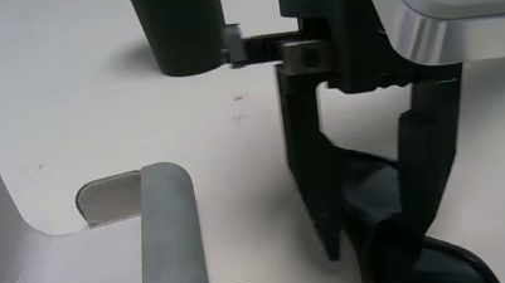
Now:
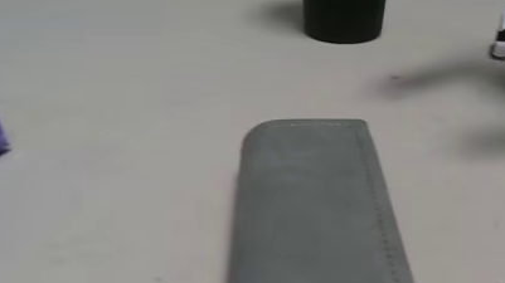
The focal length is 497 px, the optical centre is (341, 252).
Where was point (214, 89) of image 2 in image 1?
[72, 148]
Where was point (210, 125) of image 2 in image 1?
[67, 183]
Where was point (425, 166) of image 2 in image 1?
[253, 179]
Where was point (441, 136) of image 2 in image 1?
[271, 147]
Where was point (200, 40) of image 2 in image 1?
[61, 102]
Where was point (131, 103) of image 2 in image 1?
out of view
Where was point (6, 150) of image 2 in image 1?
out of view
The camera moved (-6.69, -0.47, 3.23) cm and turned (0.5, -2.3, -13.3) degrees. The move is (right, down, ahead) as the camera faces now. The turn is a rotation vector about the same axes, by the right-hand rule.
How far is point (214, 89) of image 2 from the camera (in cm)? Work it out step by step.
Match in image 1: (72, 148)
Lens distortion: small
With the camera's turn undone = (72, 148) rotated by (-0.5, 2.3, 13.3) degrees = (127, 99)
Disparity in x = 127 - 214 = -87 px
Pixels from centre = 127 - 341 = -214 px
Depth = (focal length * move right - pixels from centre * move ahead) / disparity = (497 * (-6.69) - (-214) * 3.23) / (-87) = (-3324.93 - (-691.22)) / (-87) = -2633.71 / (-87) = 30.3 cm
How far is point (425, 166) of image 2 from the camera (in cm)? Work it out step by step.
Match in image 1: (253, 179)
Lens distortion: small
With the camera's turn undone = (253, 179) rotated by (-0.5, 2.3, 13.3) degrees = (292, 168)
Disparity in x = 292 - 425 = -133 px
Pixels from centre = 292 - 341 = -49 px
Depth = (focal length * move right - pixels from centre * move ahead) / disparity = (497 * (-6.69) - (-49) * 3.23) / (-133) = (-3324.93 - (-158.27)) / (-133) = -3166.66 / (-133) = 23.8 cm
